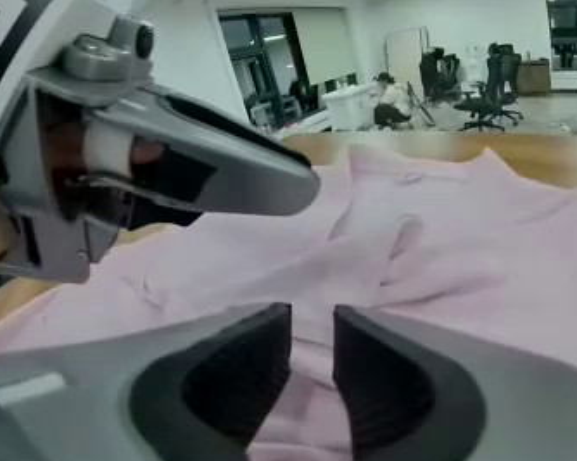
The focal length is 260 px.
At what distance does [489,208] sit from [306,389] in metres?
0.23

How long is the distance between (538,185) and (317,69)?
212.08 inches

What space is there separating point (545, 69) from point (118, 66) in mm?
6195

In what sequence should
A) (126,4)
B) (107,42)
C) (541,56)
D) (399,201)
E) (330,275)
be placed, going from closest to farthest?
(107,42) → (330,275) → (399,201) → (126,4) → (541,56)

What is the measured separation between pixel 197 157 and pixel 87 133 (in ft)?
0.15

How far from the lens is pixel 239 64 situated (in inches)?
145.14

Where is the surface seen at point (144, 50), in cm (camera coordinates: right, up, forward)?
(-8.3, 9.4, 11.3)

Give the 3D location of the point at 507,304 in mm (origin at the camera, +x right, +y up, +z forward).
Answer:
(140, -55, 139)

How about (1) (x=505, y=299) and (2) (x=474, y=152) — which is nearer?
(1) (x=505, y=299)

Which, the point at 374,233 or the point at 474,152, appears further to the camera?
the point at 474,152

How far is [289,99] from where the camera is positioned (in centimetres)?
447.4

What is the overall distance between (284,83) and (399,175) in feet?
15.72

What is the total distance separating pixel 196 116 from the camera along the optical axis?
13.7 cm

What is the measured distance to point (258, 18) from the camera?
359.5cm

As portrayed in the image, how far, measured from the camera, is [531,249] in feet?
0.52

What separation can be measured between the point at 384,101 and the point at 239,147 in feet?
13.82

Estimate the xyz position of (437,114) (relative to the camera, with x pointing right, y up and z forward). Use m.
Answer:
(2.684, 2.005, 3.894)

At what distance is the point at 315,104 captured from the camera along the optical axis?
481.8 centimetres

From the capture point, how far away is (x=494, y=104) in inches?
93.63

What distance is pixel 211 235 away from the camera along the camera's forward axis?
12.92 inches

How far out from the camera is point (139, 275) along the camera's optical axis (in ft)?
0.99

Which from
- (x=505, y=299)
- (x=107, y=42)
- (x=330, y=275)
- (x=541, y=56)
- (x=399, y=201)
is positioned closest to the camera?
(x=107, y=42)
